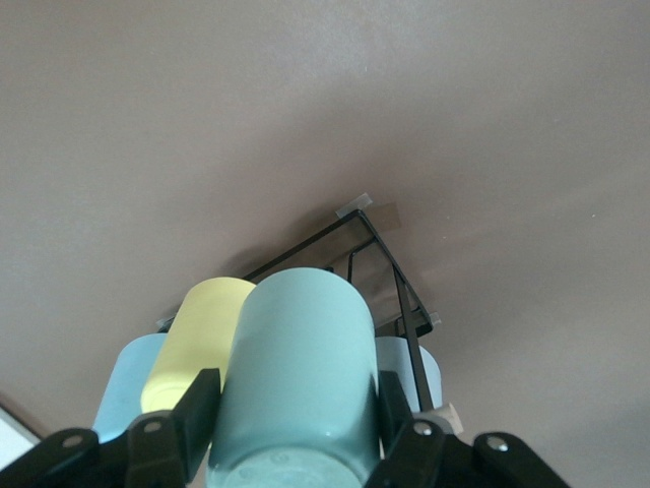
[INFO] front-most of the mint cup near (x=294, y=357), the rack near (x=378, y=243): mint cup
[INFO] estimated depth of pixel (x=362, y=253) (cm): 34.1
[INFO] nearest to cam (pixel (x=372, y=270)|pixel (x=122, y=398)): pixel (x=122, y=398)
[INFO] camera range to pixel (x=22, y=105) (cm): 30.8
